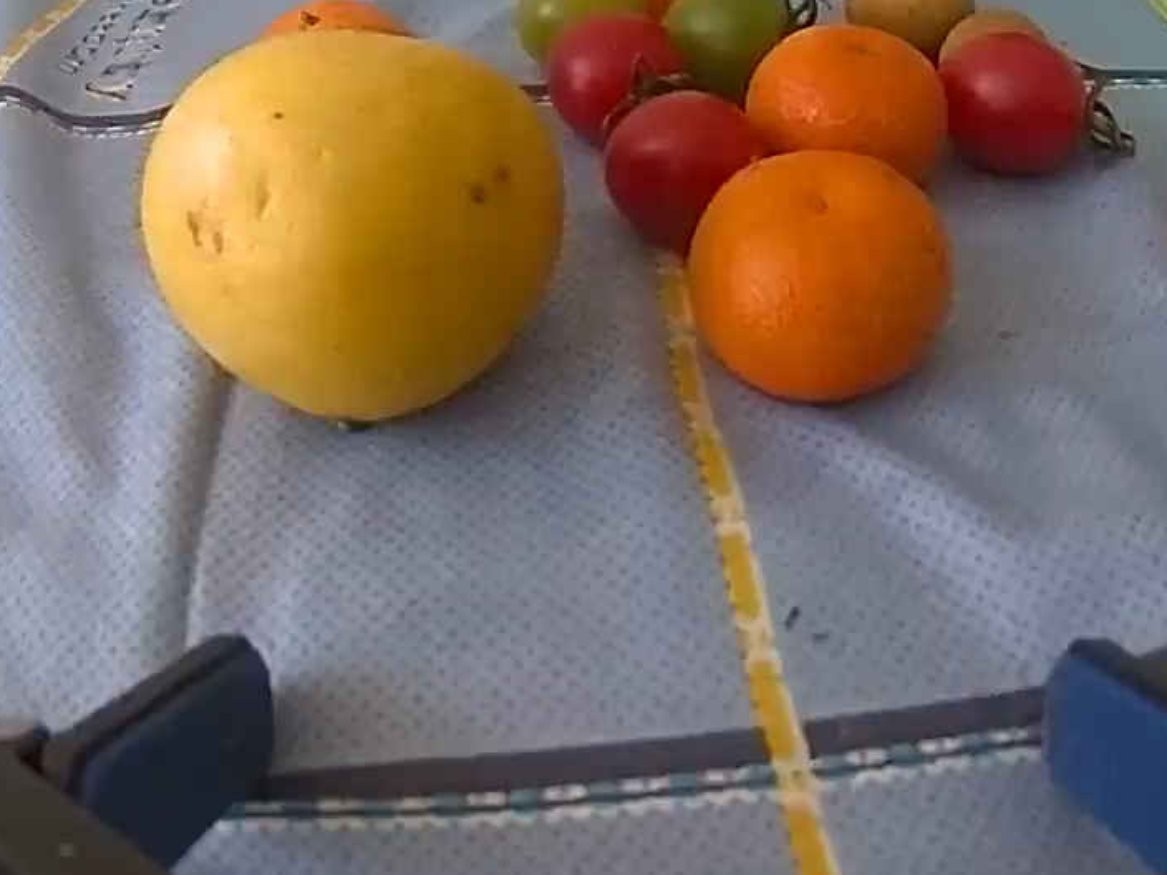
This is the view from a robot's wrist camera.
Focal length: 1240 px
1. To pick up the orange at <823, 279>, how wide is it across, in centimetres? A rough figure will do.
4 centimetres or so.
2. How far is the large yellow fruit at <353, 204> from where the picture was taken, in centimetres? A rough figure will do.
Maybe 15 centimetres.
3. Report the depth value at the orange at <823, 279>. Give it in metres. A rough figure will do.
The camera is 0.18 metres from the orange at <823, 279>.
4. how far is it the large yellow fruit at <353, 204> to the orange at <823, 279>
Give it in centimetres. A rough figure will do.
Roughly 7 centimetres.
